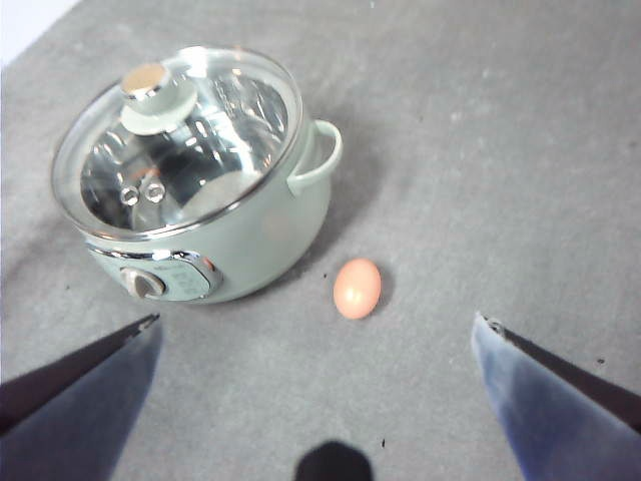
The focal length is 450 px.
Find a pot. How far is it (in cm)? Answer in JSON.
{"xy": [190, 175], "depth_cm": 51.3}
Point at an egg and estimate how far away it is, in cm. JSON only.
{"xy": [357, 286], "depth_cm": 40.1}
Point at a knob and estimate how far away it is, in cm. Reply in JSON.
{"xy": [143, 285], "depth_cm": 38.9}
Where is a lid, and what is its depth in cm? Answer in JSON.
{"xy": [165, 152], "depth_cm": 49.2}
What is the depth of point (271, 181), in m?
0.368
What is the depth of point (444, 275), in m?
0.428
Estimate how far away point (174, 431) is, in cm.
39.9
